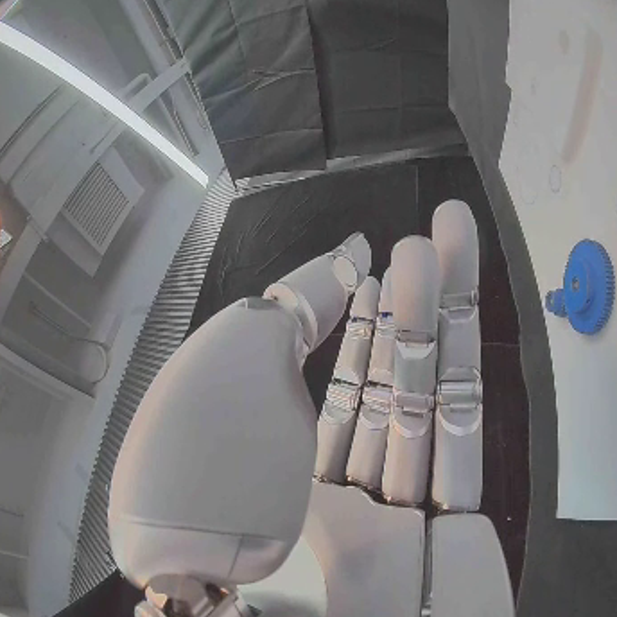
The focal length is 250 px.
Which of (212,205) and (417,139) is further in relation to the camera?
(212,205)

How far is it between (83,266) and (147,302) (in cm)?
63.5

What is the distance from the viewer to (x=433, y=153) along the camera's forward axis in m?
1.067

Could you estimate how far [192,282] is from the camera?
1199 millimetres

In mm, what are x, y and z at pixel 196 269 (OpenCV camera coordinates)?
(-602, -177, 1237)

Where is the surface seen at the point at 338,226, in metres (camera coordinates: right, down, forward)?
(0.128, -0.282, 1.036)

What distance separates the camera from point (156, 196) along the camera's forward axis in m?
1.834

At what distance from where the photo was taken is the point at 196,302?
112.1 centimetres

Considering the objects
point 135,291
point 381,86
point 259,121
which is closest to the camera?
point 381,86

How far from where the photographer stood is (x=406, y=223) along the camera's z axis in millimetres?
932

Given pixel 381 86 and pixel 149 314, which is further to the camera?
pixel 149 314

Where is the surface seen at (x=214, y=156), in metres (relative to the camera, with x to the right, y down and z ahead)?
(-0.874, -1.175, 2.084)

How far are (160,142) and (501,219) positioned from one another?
1.752 m

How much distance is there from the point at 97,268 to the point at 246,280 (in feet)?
4.253

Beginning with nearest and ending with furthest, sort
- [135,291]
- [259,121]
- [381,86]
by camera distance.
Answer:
[381,86] → [259,121] → [135,291]

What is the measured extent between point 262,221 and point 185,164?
2.720ft

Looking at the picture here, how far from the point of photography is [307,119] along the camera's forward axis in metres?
1.080

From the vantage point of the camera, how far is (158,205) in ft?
6.023

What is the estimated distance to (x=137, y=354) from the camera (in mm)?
1139

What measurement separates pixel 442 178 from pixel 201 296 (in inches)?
48.03

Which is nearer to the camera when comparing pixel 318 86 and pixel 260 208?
pixel 318 86

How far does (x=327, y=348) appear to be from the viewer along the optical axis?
785mm

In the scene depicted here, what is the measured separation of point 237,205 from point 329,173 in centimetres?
55.2
